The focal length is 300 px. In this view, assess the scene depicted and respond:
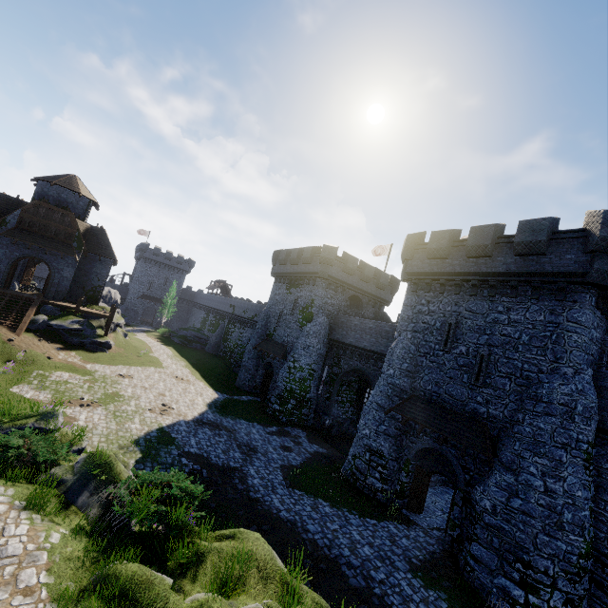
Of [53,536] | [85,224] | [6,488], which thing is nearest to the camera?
[53,536]

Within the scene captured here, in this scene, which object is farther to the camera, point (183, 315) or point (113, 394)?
point (183, 315)

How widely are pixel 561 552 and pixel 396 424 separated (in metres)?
8.62

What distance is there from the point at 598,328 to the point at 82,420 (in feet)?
88.0

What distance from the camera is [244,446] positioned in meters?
19.8

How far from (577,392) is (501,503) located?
576 centimetres

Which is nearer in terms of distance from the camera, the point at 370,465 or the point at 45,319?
the point at 370,465

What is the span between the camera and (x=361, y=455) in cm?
1931

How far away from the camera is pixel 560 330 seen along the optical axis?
14.0 metres

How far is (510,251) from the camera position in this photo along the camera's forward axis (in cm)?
1625

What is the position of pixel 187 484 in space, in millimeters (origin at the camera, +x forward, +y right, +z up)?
(9203, -3523, -5450)

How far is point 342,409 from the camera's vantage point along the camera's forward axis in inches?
1170

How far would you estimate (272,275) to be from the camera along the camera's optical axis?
3781 cm

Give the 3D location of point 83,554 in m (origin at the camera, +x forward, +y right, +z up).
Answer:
(6.83, -4.96, -5.63)

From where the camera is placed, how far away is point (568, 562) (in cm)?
1162

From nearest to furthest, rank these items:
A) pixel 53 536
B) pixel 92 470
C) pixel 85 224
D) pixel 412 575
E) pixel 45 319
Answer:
pixel 53 536, pixel 92 470, pixel 412 575, pixel 45 319, pixel 85 224

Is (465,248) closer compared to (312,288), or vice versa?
(465,248)

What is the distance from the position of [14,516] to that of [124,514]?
2.31 metres

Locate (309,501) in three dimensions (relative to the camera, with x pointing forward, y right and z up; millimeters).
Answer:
(15734, 270, -10203)

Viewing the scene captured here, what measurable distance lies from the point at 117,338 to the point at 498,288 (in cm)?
3765

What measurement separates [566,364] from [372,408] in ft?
34.3

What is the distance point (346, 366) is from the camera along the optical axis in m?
28.7

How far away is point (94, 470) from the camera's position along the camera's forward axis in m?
9.23
